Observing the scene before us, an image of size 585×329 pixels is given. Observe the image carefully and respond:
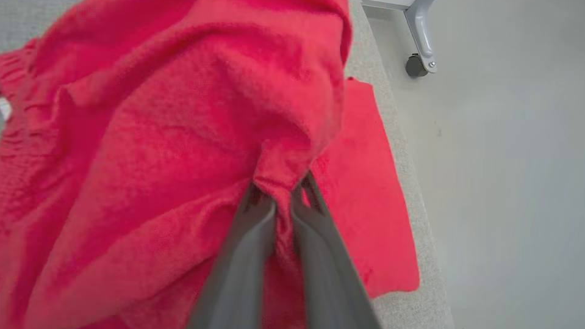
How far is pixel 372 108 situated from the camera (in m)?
0.253

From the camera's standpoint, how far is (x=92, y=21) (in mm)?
103

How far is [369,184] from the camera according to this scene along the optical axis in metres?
0.226

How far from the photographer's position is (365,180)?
0.225 metres

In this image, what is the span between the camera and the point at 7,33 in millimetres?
171

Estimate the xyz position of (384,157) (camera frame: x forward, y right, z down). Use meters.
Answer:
(0.241, 0.070, -0.006)

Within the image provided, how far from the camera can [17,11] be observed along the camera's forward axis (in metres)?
0.178

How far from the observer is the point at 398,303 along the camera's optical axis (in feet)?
0.774

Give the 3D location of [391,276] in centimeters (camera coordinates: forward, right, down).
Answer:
(21.5, 6.5, 7.5)

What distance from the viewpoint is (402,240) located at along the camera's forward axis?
0.227 meters

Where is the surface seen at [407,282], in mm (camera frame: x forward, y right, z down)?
(220, 78, 80)

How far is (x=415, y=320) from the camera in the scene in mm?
239

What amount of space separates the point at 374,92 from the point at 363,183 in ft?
0.319
